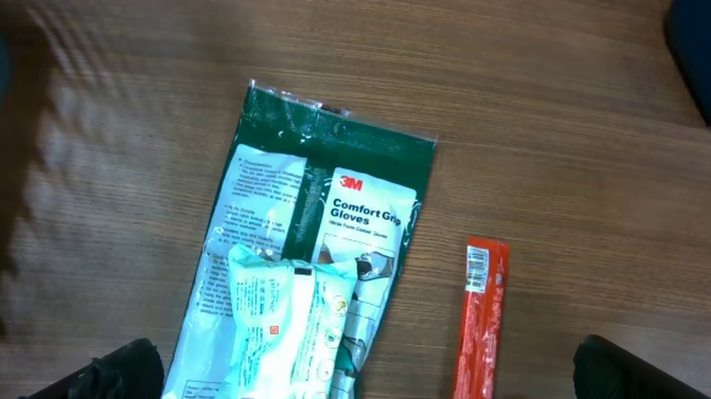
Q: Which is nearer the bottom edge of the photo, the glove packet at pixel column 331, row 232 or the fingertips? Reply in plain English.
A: The fingertips are closer to the bottom edge than the glove packet at pixel column 331, row 232.
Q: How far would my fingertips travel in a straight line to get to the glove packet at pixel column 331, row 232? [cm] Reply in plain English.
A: Distance is 17.8 cm.
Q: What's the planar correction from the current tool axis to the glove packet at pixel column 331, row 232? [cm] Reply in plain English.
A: Move the gripper 2.5 cm to the left and 5.3 cm down.
